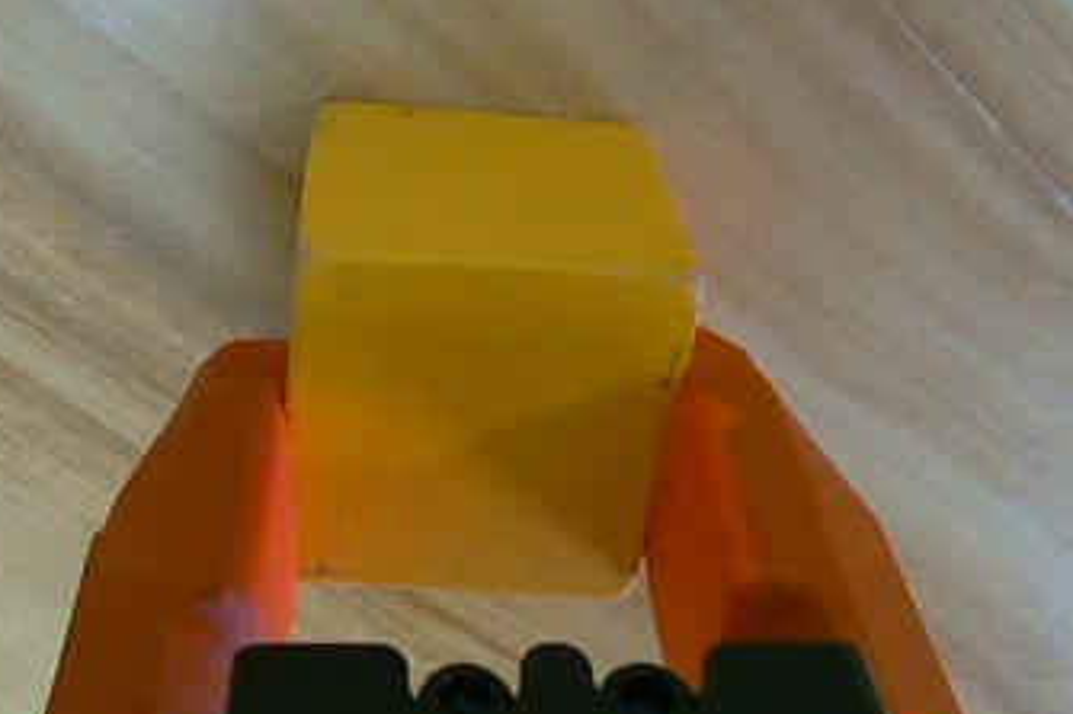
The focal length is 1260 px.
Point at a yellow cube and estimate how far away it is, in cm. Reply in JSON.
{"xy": [494, 315], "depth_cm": 11.9}
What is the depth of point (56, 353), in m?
0.165
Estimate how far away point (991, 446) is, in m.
0.175
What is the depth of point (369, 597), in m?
0.185
